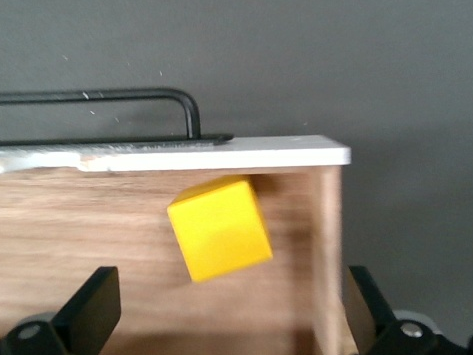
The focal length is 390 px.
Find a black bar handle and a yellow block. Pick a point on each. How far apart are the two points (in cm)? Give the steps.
Black bar handle: pixel (160, 92), depth ≈ 22.9 cm
Yellow block: pixel (215, 216), depth ≈ 21.8 cm
Gap across the image ≈ 7.9 cm
Depth gap = 22.9 - 21.8 = 1.1 cm
Total distance = √(gap across the image² + depth gap²) = √(7.9² + 1.1²) = 8.0 cm
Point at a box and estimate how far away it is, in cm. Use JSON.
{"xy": [18, 237], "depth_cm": 26.4}
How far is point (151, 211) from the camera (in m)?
0.264
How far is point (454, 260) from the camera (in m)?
0.402
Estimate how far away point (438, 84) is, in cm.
37.9
